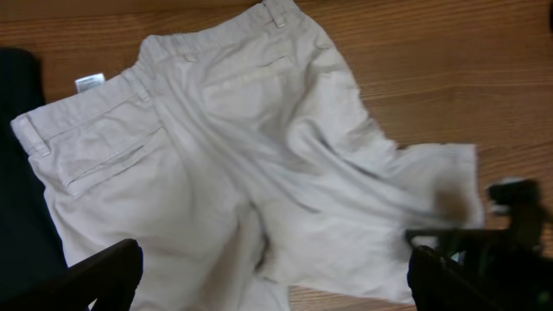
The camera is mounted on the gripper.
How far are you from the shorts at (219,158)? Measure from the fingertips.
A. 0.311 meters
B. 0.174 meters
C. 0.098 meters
A
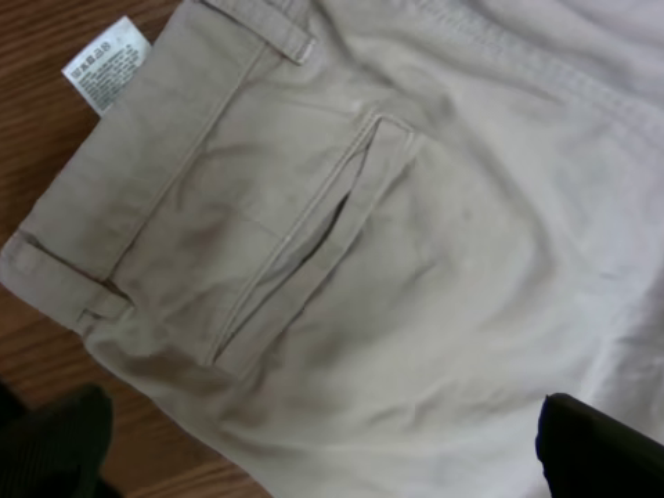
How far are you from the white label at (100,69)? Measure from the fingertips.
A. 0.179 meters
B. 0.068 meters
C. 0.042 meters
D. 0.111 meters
A
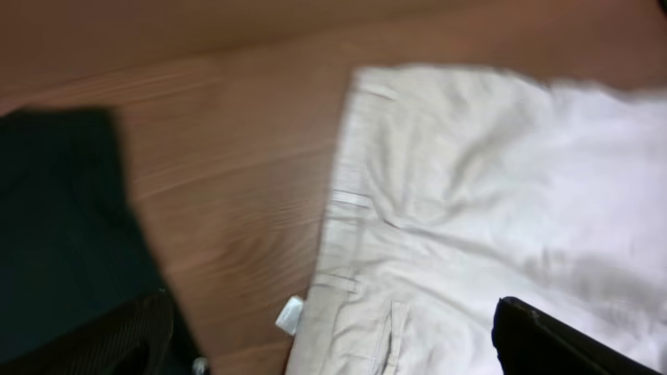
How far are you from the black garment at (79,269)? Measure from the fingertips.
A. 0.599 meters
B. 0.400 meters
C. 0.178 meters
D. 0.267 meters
B
